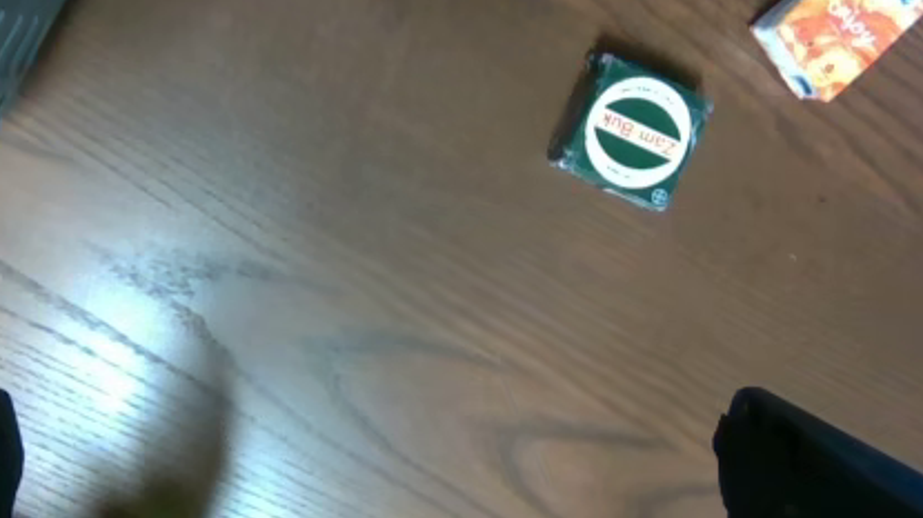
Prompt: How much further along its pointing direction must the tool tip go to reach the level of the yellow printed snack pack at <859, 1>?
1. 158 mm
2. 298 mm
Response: 2

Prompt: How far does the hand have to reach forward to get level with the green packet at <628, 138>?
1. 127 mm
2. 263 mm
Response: 2

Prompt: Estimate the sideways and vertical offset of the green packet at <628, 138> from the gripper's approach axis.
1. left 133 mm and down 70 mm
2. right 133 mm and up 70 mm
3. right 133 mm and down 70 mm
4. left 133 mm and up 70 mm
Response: 3

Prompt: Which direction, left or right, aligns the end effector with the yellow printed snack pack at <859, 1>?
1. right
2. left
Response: 1

